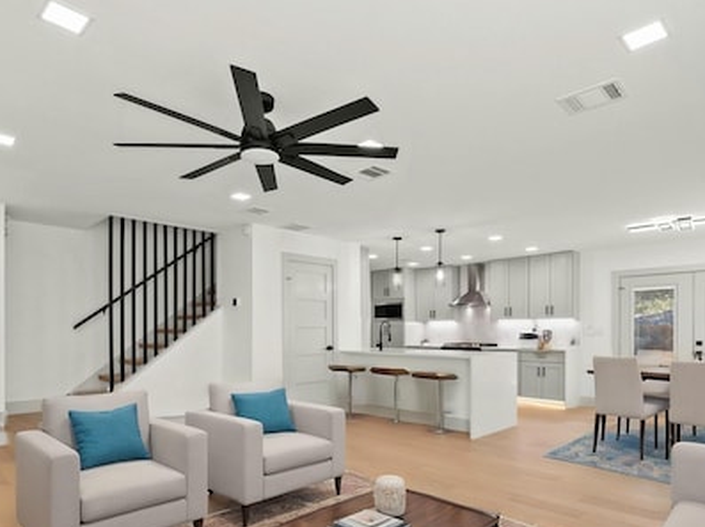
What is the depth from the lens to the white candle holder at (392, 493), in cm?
234.4
